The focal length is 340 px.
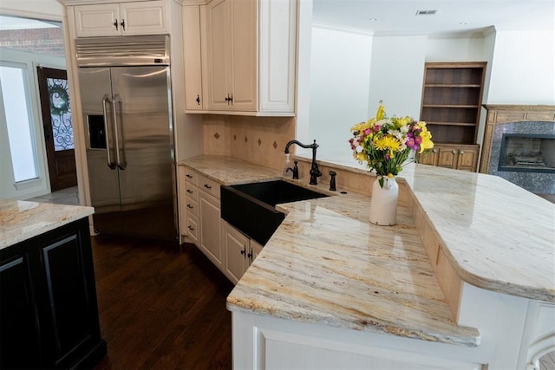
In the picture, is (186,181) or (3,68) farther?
(3,68)

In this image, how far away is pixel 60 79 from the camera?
5.84 m

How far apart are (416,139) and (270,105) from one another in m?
1.52

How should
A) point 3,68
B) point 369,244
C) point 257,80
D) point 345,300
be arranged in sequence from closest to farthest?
1. point 345,300
2. point 369,244
3. point 257,80
4. point 3,68

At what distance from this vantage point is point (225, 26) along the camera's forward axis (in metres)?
3.06

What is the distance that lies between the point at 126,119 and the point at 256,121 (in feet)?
4.40

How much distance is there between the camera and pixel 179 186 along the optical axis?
361 cm

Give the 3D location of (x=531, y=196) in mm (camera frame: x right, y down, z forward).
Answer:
(1130, 50, 1498)

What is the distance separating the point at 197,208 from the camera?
3369mm

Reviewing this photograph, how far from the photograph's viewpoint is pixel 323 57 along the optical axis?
5180mm

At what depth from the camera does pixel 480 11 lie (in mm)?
4461

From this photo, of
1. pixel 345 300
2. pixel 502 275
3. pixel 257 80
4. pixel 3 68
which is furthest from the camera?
pixel 3 68

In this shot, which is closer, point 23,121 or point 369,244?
point 369,244

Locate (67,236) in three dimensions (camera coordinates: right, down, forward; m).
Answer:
(-1.07, 0.26, 1.71)

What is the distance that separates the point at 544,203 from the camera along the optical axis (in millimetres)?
1386

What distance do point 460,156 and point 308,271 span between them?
5.57 meters

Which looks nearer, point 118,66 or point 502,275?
point 502,275

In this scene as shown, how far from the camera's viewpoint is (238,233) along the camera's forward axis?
2.51 m

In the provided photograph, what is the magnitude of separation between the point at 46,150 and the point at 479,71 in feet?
24.9

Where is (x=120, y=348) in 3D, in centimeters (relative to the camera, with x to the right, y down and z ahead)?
(-95, 100, 204)

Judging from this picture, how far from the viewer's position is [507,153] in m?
5.82

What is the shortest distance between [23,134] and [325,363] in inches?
245

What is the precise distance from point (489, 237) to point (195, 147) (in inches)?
133
